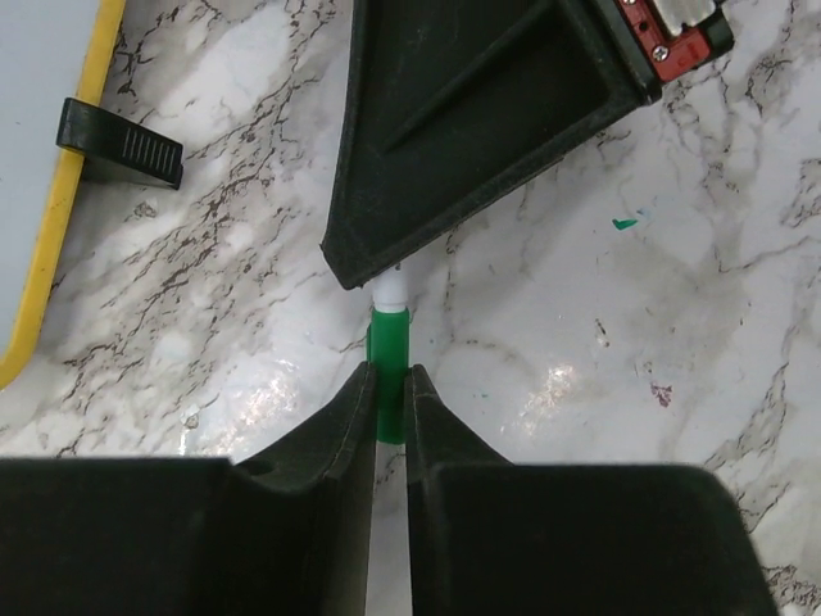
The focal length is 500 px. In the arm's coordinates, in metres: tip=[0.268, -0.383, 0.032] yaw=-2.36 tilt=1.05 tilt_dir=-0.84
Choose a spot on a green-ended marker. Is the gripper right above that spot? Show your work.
Green-ended marker: at (389, 333)
Where the gripper would land: (392, 377)
Error right in the image ~ -0.001 m
Error up in the image ~ 0.012 m
Image right, in the arm's axes = (cos(yaw), sin(yaw)) = (cos(-2.36), sin(-2.36)) = (-0.710, -0.704)
Image up, in the arm's axes = (-sin(yaw), cos(yaw)) = (0.704, -0.710)
Move = error right * image right + error up * image up = -0.001 * (-0.710, -0.704) + 0.012 * (0.704, -0.710) = (0.009, -0.008) m
Goal = tip + move = (0.268, -0.383) + (0.009, -0.008) = (0.277, -0.391) m
Distance to move = sqrt(0.009**2 + (-0.008)**2) = 0.012 m
Lined up (within 0.02 m)? 0.012 < 0.02, so yes
